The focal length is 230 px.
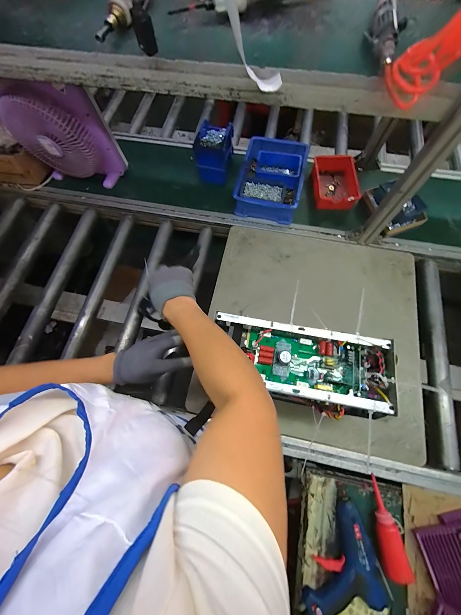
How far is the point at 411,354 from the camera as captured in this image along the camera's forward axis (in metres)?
0.64

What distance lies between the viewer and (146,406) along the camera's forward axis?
264 millimetres

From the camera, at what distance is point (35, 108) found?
0.63 m

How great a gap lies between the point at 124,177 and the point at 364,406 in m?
1.05

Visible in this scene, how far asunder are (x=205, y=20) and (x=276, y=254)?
0.56 metres

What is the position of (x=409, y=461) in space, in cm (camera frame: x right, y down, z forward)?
(43.0, 36.9, 56.1)

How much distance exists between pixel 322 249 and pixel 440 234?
0.42 metres

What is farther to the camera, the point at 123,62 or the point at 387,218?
the point at 387,218

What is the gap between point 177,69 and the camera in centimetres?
48.2

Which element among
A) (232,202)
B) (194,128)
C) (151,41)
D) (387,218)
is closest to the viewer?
(151,41)

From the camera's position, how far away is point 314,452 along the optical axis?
572mm

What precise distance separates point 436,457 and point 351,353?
43.3 cm

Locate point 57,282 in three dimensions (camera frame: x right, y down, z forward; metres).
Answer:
(-0.561, -0.081, 0.757)

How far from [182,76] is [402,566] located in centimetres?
107.2

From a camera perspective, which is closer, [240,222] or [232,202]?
[240,222]

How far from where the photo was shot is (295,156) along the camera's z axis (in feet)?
2.67

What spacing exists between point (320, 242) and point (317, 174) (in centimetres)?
25.2

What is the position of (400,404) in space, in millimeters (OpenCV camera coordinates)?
(449, 257, 616)

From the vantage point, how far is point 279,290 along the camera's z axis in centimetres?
70.1

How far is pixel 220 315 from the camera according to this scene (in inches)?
17.62

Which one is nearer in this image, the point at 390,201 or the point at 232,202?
the point at 390,201

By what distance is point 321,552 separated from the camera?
1.622ft

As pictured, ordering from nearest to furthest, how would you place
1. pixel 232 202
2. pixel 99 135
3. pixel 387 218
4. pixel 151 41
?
pixel 151 41 → pixel 387 218 → pixel 99 135 → pixel 232 202
